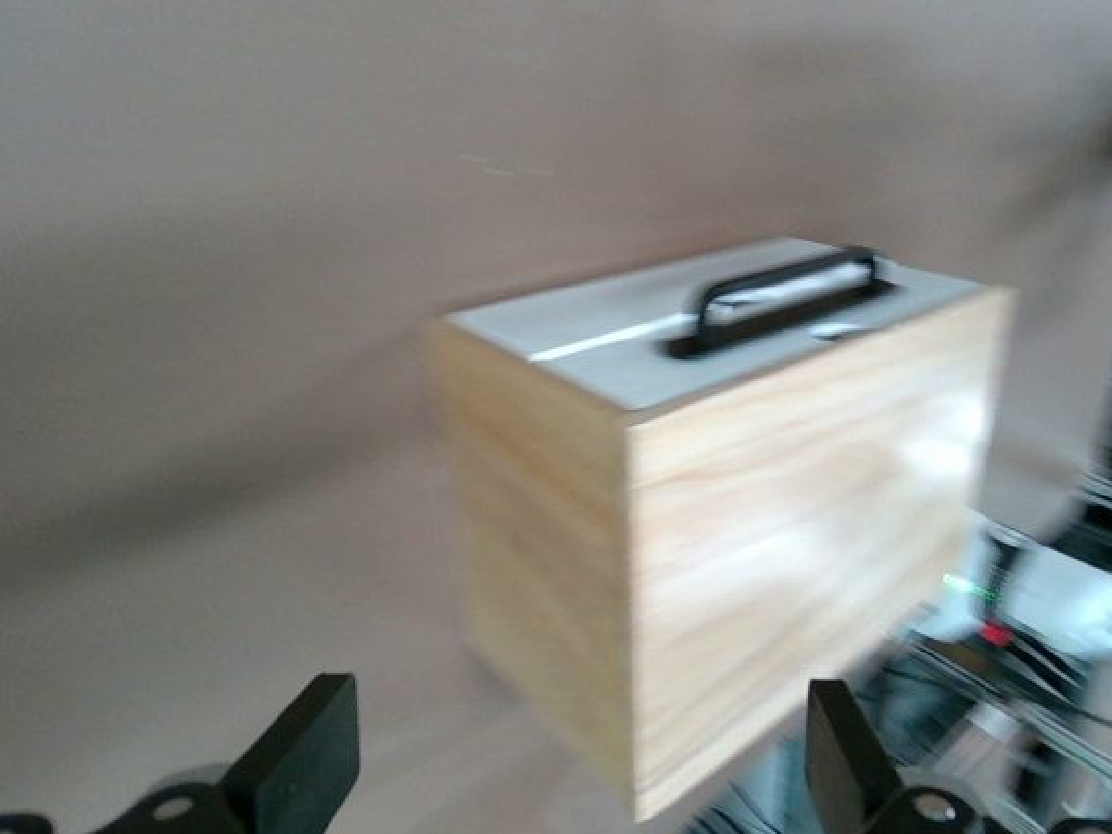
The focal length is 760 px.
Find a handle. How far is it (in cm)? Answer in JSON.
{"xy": [712, 336], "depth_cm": 41.0}
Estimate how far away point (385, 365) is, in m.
0.471
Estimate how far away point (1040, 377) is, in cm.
118.1
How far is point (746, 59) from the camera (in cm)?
58.1
